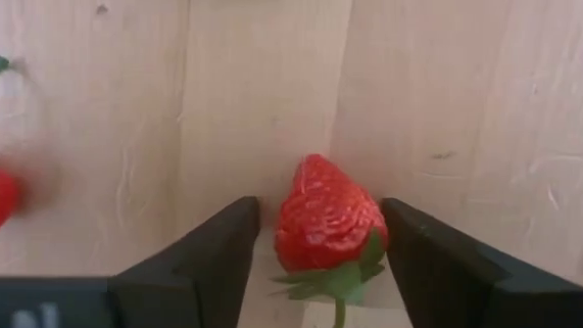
Distance of the strawberry at (328,222) from the lens? A rough figure will do.
0.08 m
What's the length of the vector from the point at (189,136) to the strawberry at (328,222)? A rough figure will do.
0.05 m
Do you think the point at (452,315) or the point at (368,96) is closer to the camera?
the point at (452,315)
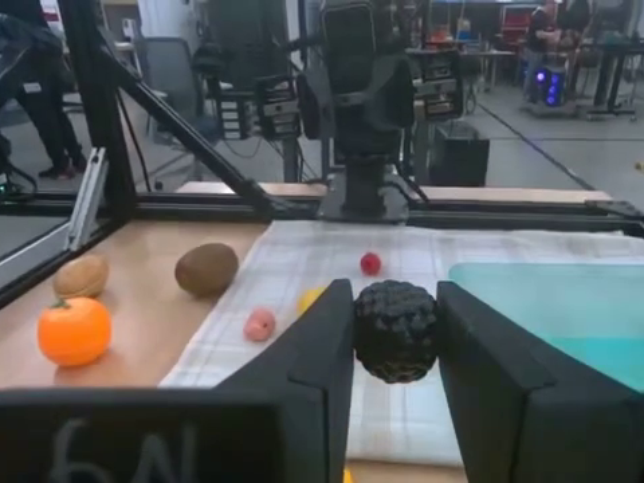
Distance of the dark bumpy ball at (393,329) from the lens? A rough figure will do.
0.09 m
What's the length of the vector from the dark bumpy ball at (393,329) to the point at (90,195)? A rough figure will do.
0.61 m
Do you think the point at (52,201) or the point at (90,195) is closer to the camera?
the point at (90,195)
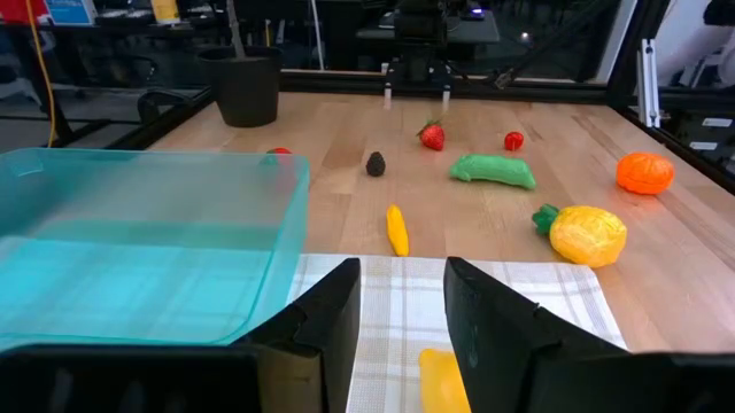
Distance of the tupperware at (137,252) from the lens? A rough figure will do.
0.31 m
What's the length of the vector from the tupperware at (137,252) to the point at (443,390)? A rough figure will do.
0.27 m
Do you think the point at (604,321) or the point at (443,390) is closer to the camera?
the point at (443,390)
